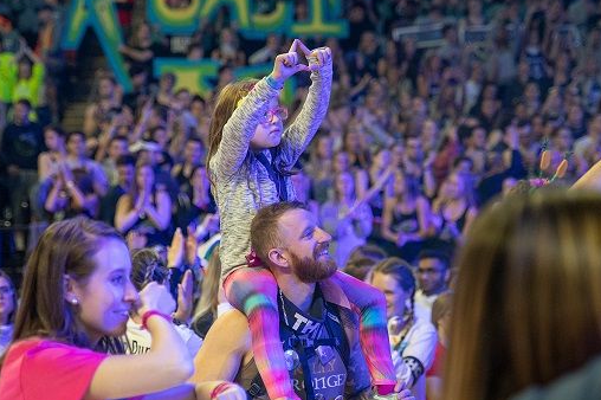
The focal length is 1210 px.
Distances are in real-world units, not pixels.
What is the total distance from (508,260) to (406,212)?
10097 millimetres

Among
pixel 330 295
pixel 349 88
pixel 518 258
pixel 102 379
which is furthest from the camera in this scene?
pixel 349 88

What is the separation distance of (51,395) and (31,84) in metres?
12.4

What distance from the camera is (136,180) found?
10754 mm

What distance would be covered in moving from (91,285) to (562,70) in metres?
12.5

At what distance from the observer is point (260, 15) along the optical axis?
1662 centimetres

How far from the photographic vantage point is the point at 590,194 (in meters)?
1.63

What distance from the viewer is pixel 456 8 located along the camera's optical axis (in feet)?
53.1

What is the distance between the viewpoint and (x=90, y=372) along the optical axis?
9.37 ft

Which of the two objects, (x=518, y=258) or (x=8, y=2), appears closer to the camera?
(x=518, y=258)

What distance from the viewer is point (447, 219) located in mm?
11754

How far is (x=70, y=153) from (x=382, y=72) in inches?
184

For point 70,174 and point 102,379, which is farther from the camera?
point 70,174

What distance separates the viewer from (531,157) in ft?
41.8

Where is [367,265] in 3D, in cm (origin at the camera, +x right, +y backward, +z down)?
(40, -715, 39)

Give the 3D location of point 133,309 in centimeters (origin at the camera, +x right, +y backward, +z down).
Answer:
(-45, -325, 29)

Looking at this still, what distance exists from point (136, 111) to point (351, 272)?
8148 mm

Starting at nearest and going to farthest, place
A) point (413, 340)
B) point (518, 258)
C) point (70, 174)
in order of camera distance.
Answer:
point (518, 258)
point (413, 340)
point (70, 174)

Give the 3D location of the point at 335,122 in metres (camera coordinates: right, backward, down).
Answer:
(0.40, -13.81, -0.88)

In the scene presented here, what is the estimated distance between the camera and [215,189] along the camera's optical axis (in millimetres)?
4798

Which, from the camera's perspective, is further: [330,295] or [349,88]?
[349,88]

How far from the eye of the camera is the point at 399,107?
14.8 m

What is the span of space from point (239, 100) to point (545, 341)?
3274mm
